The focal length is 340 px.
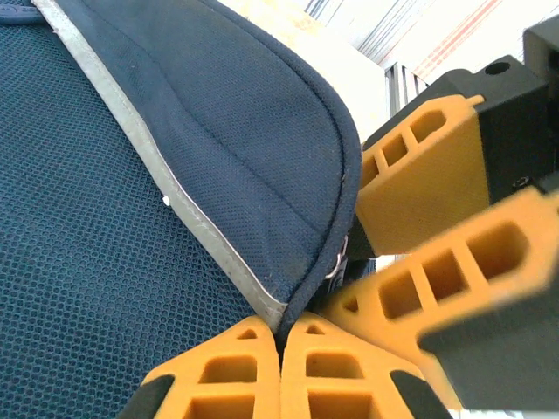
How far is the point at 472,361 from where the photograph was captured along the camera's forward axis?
0.069 meters

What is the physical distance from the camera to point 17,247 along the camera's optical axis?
0.413 ft

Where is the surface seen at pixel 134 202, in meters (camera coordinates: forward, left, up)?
(0.151, 0.063, 0.003)

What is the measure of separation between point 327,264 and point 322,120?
4.3 centimetres

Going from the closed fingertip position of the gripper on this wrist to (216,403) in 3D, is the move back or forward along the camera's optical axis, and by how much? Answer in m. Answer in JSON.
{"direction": "back", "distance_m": 0.033}

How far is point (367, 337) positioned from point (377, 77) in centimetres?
55.0

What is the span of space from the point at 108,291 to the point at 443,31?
2.238 ft

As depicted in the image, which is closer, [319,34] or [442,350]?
[442,350]

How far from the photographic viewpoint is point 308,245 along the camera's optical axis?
0.095m

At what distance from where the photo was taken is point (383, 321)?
7.8 cm

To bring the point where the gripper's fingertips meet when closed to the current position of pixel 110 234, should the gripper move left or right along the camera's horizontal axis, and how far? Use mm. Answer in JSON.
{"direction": "left", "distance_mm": 71}

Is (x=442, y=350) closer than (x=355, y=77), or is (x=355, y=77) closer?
(x=442, y=350)

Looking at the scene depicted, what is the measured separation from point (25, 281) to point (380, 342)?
0.402 feet

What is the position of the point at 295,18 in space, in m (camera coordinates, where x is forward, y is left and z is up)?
(0.501, -0.029, 0.281)

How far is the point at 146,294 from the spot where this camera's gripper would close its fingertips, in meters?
0.066

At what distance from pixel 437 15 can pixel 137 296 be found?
66.4 centimetres

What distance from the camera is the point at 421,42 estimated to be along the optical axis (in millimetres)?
616

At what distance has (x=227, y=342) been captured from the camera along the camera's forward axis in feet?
0.249

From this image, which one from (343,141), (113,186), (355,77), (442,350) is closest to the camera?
(442,350)

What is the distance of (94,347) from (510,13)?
28.92 inches

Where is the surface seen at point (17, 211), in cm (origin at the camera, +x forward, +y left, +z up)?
(13.4, 10.2, -0.1)

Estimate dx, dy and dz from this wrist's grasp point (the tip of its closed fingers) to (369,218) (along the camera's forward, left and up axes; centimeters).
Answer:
(2.3, -3.0, 3.1)

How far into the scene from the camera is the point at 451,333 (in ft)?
0.217

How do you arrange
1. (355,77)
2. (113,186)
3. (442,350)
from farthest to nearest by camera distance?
(355,77) → (113,186) → (442,350)

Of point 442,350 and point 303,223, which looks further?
point 303,223

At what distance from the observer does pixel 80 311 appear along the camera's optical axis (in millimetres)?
122

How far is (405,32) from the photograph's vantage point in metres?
0.607
